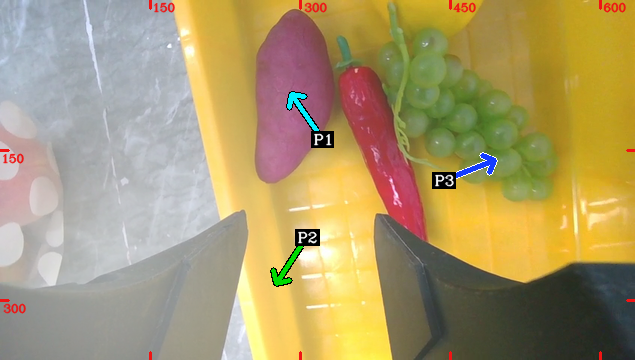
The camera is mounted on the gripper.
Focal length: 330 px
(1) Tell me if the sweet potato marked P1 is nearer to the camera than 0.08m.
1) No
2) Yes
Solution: 1)
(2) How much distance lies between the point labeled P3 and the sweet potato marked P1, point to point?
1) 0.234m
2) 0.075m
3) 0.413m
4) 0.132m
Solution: 4)
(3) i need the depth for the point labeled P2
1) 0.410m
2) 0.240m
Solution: 2)
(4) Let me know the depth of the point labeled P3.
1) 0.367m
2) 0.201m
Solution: 2)
